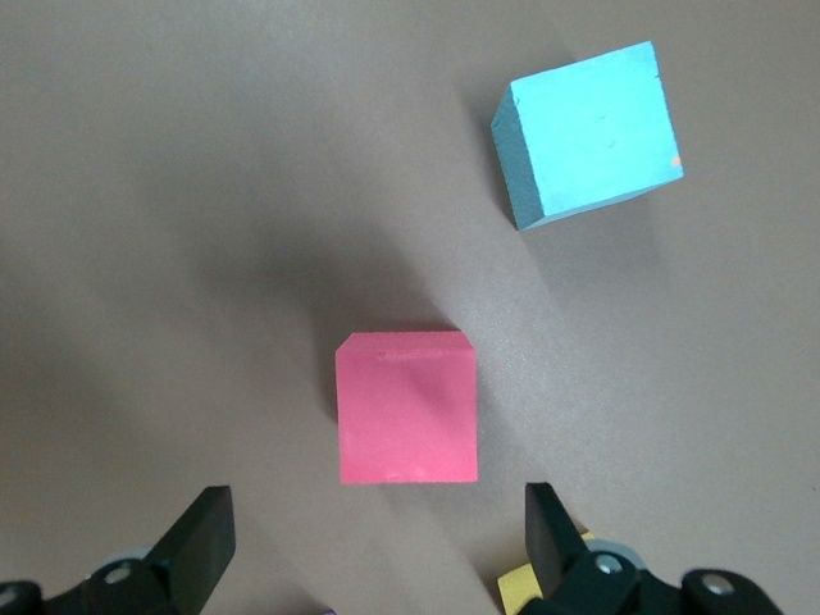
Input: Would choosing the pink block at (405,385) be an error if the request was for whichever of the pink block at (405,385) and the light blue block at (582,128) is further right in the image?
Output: Yes
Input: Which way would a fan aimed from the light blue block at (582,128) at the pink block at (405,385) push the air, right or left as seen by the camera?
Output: Left
